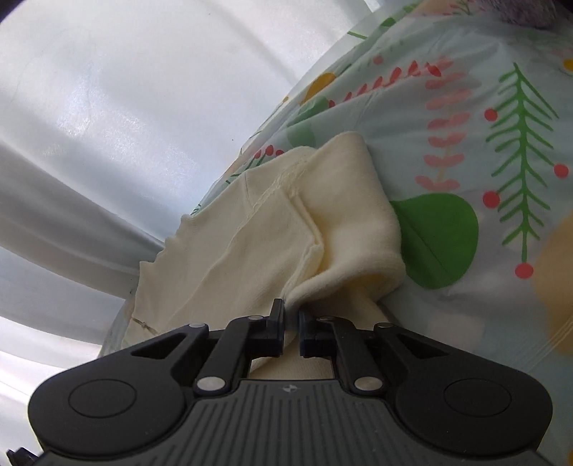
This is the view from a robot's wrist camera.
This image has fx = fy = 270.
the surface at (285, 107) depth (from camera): 34.1cm
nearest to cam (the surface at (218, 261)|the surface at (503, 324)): the surface at (503, 324)
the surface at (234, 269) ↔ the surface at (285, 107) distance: 26.3cm
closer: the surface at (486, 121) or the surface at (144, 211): the surface at (486, 121)
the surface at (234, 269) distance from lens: 18.5cm
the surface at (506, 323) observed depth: 8.7cm
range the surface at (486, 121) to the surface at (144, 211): 44.5cm
